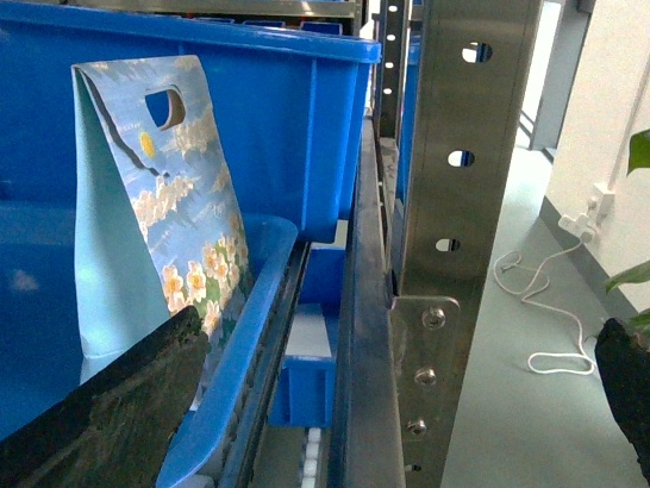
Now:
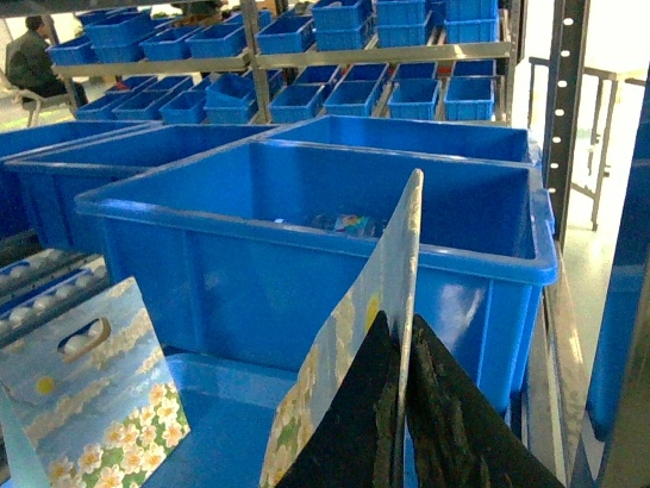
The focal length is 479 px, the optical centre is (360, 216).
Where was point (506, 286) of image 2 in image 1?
[331, 70]
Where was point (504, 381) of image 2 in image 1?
[333, 189]
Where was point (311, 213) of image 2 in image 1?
hidden
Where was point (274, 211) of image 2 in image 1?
hidden
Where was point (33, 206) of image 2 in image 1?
out of view
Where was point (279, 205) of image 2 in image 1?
hidden
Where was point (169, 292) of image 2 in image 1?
out of view
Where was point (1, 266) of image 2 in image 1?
out of view
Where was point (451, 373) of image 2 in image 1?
on the gripper
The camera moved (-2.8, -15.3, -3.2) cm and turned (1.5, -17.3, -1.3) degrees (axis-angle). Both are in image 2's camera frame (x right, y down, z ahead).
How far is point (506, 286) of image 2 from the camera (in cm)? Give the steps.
In image 1: (331, 70)
Lens distortion: small
Without the rotation = (331, 70) rotated by (-1.5, 17.3, 1.3) degrees = (481, 81)
Parallax in y = 81 - 286 = -205 px
Pixels from centre = 81 - 216 = -135 px
Depth = (focal length * move down - pixels from centre * move ahead) / parallax = (479 * (-15.3) - (-135) * (-3.2)) / (-205) = (-7328.7 - 432) / (-205) = -7760.7 / (-205) = 37.9 cm
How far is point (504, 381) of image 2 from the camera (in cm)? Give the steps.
In image 1: (333, 189)
Lens distortion: small
Without the rotation = (333, 189) rotated by (-1.5, 17.3, 1.3) degrees = (481, 202)
Parallax in y = 202 - 381 = -179 px
Pixels from centre = 202 - 216 = -14 px
Depth = (focal length * move down - pixels from centre * move ahead) / parallax = (479 * (-15.3) - (-14) * (-3.2)) / (-179) = (-7328.7 - 44.8) / (-179) = -7373.5 / (-179) = 41.2 cm
